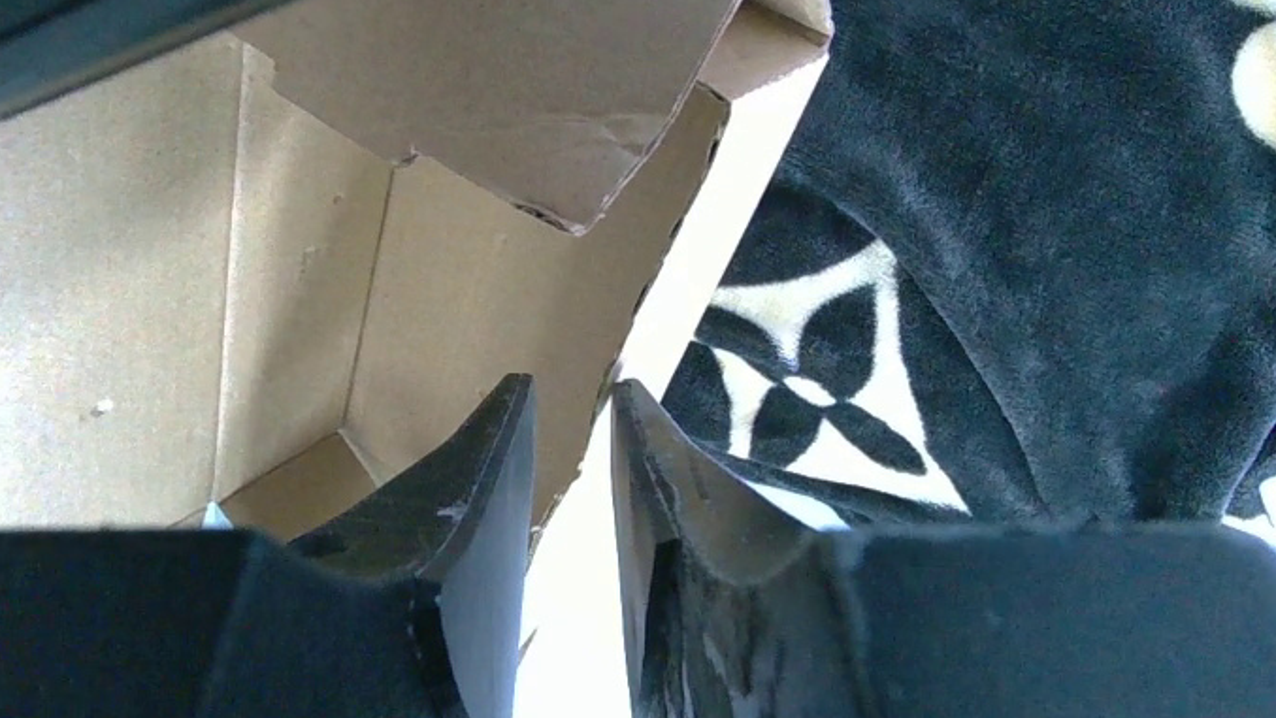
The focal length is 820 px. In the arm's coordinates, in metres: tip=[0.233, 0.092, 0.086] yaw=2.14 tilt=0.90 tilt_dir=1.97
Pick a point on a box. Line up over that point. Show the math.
Box: pixel (179, 296)
Spot straight below the gripper: (263, 154)
Gap right in the picture ~ -0.032 m
Gap up in the picture ~ -0.021 m
Picture right, in the arm's axes = (cos(yaw), sin(yaw)) = (cos(2.14), sin(2.14)) = (-0.539, 0.842)
Picture up, in the arm's axes = (-sin(yaw), cos(yaw)) = (-0.842, -0.539)
Move = gap right * picture right + gap up * picture up = -0.032 * (-0.539, 0.842) + (-0.021) * (-0.842, -0.539) = (0.035, -0.016) m
Goal = tip + move = (0.233, 0.092) + (0.035, -0.016) = (0.268, 0.076) m
Distance to move = sqrt(0.035**2 + (-0.016)**2) = 0.038 m
Lined up to begin with (within 0.02 m)? 0.038 >= 0.02, so no
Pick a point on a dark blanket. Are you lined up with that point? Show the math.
Dark blanket: pixel (1039, 325)
Spot straight below the gripper: (263, 154)
Gap right in the picture ~ 0.180 m
Gap up in the picture ~ -0.135 m
Picture right, in the arm's axes = (cos(yaw), sin(yaw)) = (cos(2.14), sin(2.14)) = (-0.539, 0.842)
Picture up, in the arm's axes = (-sin(yaw), cos(yaw)) = (-0.842, -0.539)
Move = gap right * picture right + gap up * picture up = 0.180 * (-0.539, 0.842) + (-0.135) * (-0.842, -0.539) = (0.017, 0.224) m
Goal = tip + move = (0.233, 0.092) + (0.017, 0.224) = (0.250, 0.316) m
Distance to move = sqrt(0.017**2 + 0.224**2) = 0.225 m
Lined up (within 0.02 m)? 0.225 >= 0.02, so no
